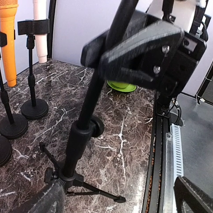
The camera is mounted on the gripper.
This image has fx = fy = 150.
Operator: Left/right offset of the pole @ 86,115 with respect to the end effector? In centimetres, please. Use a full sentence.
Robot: Taken left-right from the claw, the pole @ 86,115 is located 2.6 cm to the left.
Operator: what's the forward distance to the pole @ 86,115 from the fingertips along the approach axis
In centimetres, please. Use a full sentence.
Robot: Along where the gripper points, the separation between its tips and the pole @ 86,115 is 4.5 cm.
